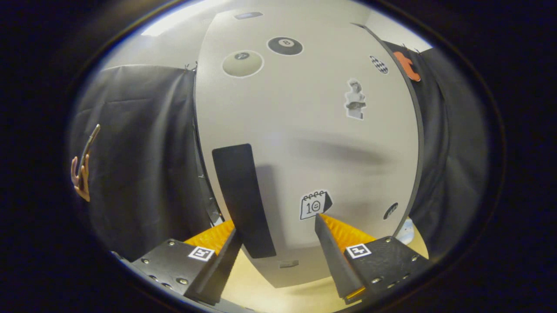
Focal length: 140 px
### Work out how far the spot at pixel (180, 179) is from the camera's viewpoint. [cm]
85.9cm

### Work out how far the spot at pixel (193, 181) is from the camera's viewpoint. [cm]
92.4cm

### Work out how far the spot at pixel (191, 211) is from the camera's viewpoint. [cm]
89.4cm

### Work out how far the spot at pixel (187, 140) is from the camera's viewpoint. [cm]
89.3cm

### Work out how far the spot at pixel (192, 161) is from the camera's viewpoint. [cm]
92.7cm

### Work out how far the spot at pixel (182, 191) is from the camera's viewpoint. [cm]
86.7cm

